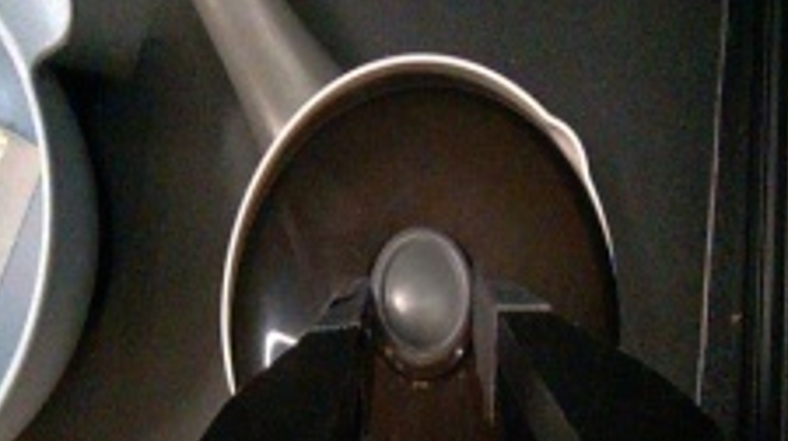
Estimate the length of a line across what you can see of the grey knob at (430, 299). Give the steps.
Actual span ≈ 2.3 cm
Edge pixels: (372, 299), (471, 299)
Span in pixels = 471 - 372 = 99 px
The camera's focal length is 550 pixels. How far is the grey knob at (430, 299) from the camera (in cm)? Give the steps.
Distance = focal length * actual span / span in pixels = 550 * 2.3 / 99 = 12.8 cm
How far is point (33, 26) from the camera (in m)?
0.178
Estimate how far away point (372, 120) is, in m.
0.145
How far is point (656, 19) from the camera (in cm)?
21.5
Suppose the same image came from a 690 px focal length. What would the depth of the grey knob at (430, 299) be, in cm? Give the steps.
Distance = focal length * actual span / span in pixels = 690 * 2.3 / 99 = 16.0 cm
